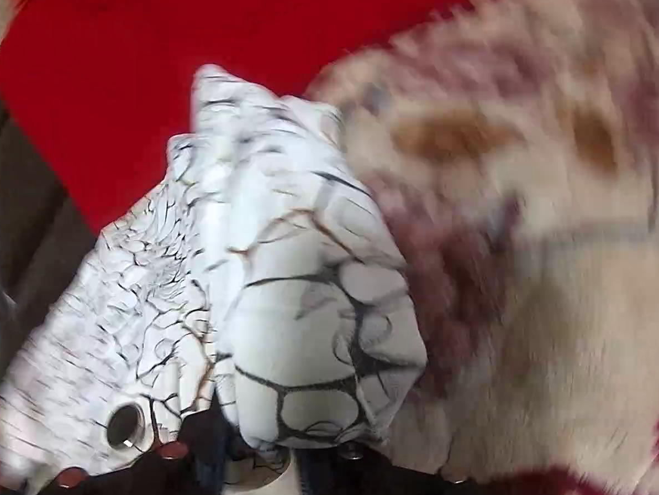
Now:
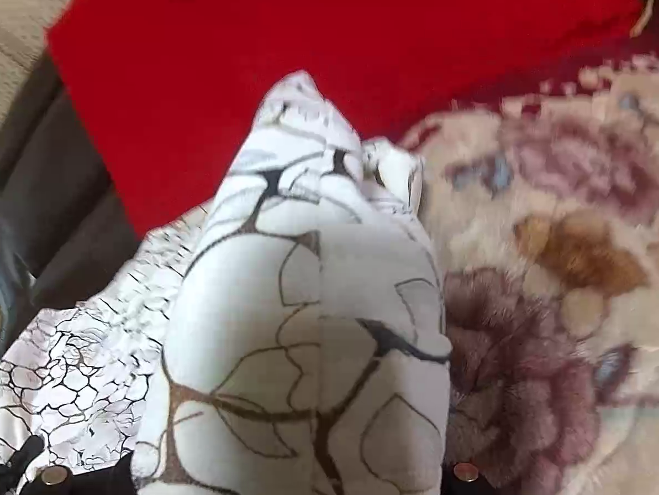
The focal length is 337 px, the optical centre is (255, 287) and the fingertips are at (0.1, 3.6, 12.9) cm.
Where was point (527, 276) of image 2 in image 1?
[408, 171]
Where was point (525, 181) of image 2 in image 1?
[400, 97]
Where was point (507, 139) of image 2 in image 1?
[387, 68]
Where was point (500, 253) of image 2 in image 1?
[385, 160]
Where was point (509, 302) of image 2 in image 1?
[395, 196]
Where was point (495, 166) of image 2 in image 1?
[375, 92]
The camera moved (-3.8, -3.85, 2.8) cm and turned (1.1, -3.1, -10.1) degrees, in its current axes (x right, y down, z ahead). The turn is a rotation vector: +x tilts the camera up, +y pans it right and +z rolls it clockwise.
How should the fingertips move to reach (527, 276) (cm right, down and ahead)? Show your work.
Match in image 1: (408, 171)
Lens distortion: too large to triangulate
Depth by eye ≈ 13.2 cm
Right of the camera ≈ 14.0 cm
Down from the camera ≈ -0.6 cm
From the fingertips = (right, down, depth) − fingertips = (14.0, -0.6, 13.2) − (0.1, 3.6, 12.9) = (13.9, -4.2, 0.3) cm
If I closed now, would that point be between the fingertips? no
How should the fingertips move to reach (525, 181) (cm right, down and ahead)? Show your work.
Match in image 1: (400, 97)
Lens distortion: too large to triangulate
Depth by eye ≈ 15.4 cm
Right of the camera ≈ 17.1 cm
Down from the camera ≈ -6.7 cm
From the fingertips = (right, down, depth) − fingertips = (17.1, -6.7, 15.4) − (0.1, 3.6, 12.9) = (17.0, -10.3, 2.5) cm
If I closed now, would that point be between the fingertips? no
